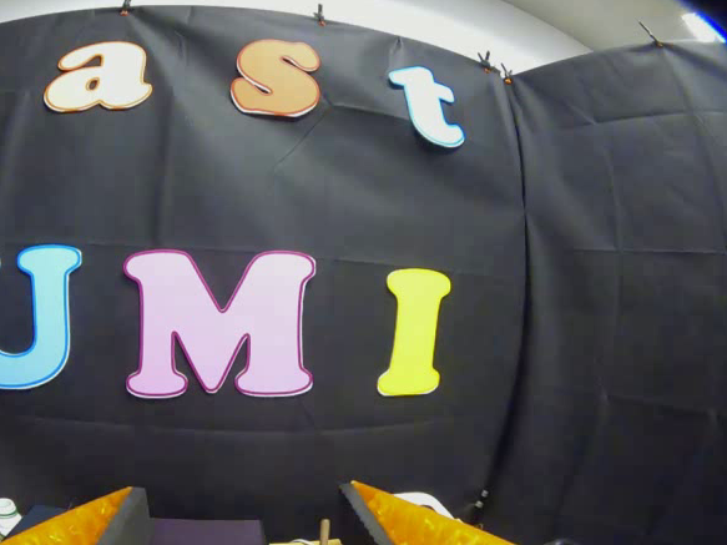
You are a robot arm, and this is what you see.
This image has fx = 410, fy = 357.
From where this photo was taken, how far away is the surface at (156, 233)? About 27.5 inches.
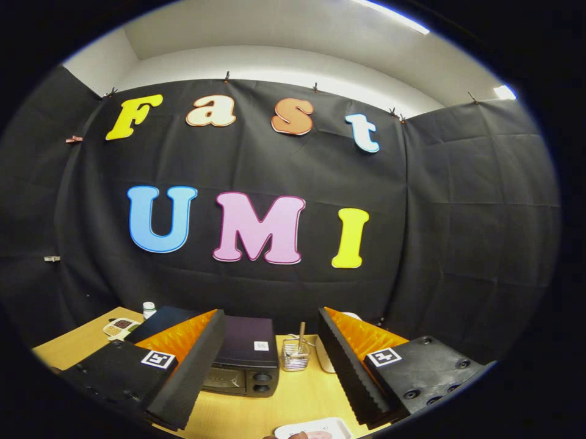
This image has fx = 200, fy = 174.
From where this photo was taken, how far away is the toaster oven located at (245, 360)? About 11.2 inches.
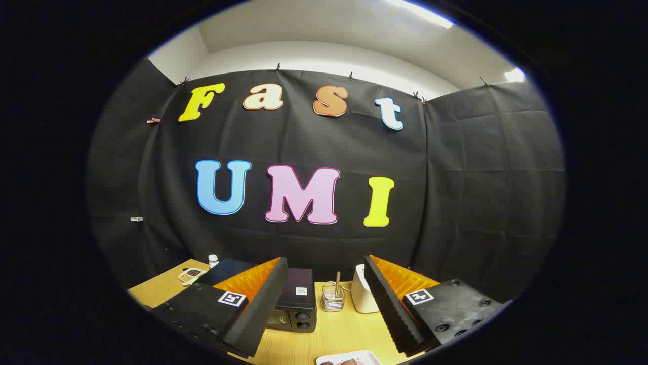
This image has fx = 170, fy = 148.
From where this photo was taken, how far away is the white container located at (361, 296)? About 17.3 inches.
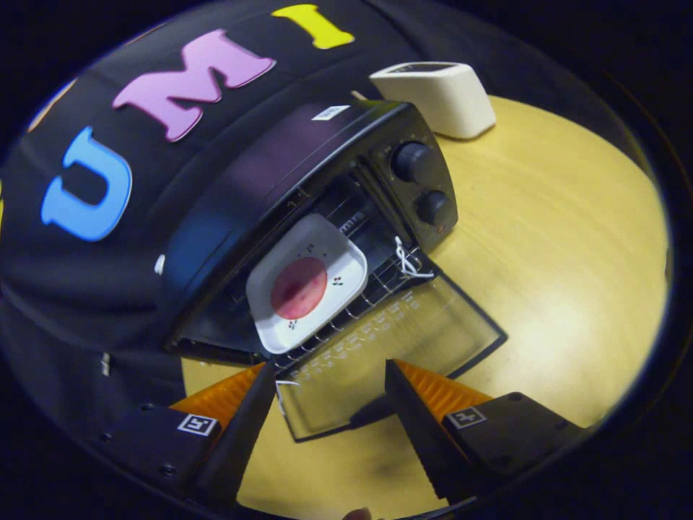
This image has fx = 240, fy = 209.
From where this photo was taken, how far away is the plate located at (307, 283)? About 9.9 inches.
